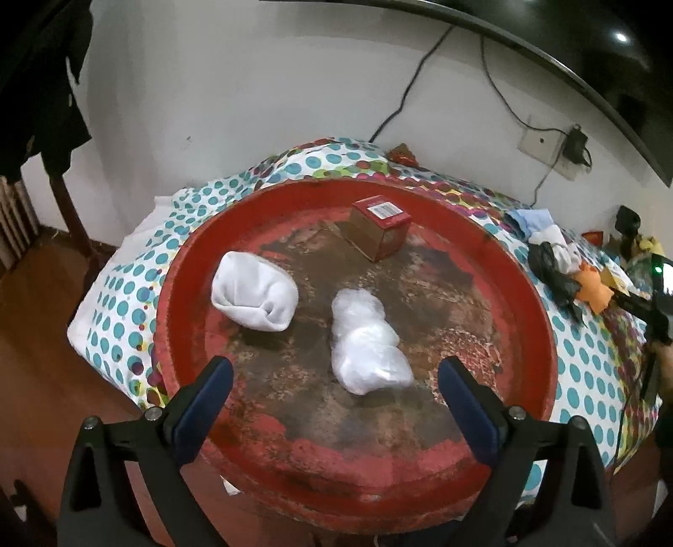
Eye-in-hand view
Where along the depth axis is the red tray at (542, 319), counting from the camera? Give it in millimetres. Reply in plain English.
The range from the camera to the red tray at (542, 319) is 180 millimetres.
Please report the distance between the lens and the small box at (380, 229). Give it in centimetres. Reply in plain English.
The camera is separated from the small box at (380, 229) by 22.3 centimetres.
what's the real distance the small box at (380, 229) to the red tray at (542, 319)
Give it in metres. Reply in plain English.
The red tray at (542, 319) lies at a distance from the small box at (380, 229) of about 0.176 metres.
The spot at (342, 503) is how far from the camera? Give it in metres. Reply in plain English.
Seen from the camera, the spot at (342, 503) lies at a depth of 0.109 metres.
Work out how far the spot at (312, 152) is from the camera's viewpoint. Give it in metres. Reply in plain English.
Seen from the camera, the spot at (312, 152) lies at a depth of 0.373 metres.
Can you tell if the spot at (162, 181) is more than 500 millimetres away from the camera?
Yes.
